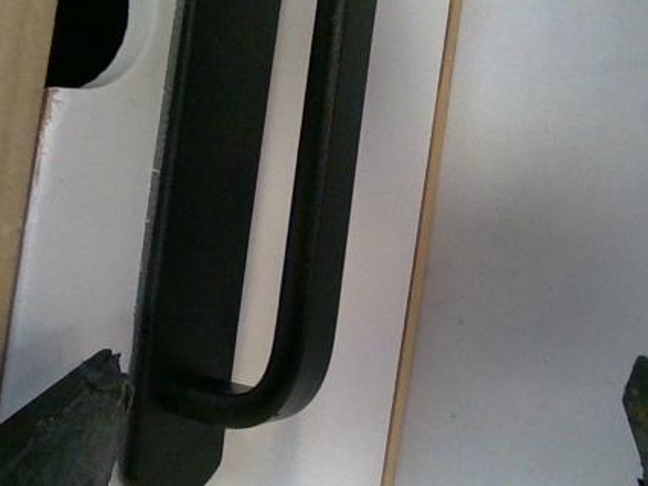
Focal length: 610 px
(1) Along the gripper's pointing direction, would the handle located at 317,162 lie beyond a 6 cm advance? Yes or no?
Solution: no
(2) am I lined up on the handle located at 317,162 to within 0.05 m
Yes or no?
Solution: yes
